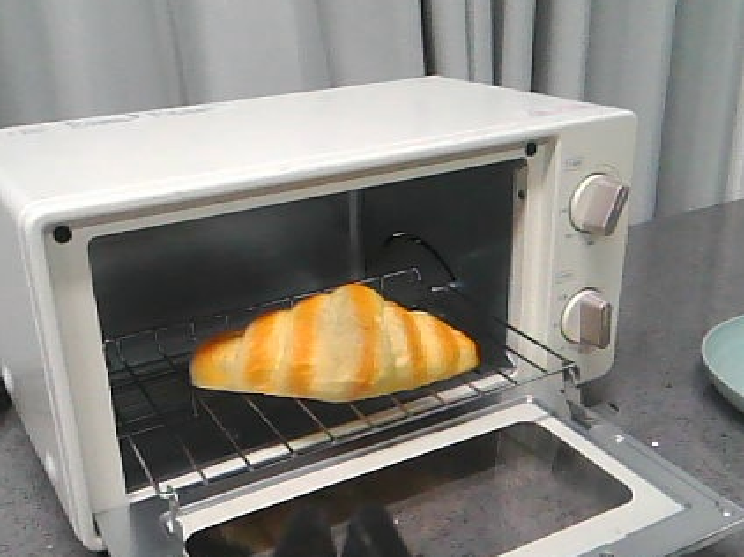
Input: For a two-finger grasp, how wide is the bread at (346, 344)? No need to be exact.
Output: 0.06 m
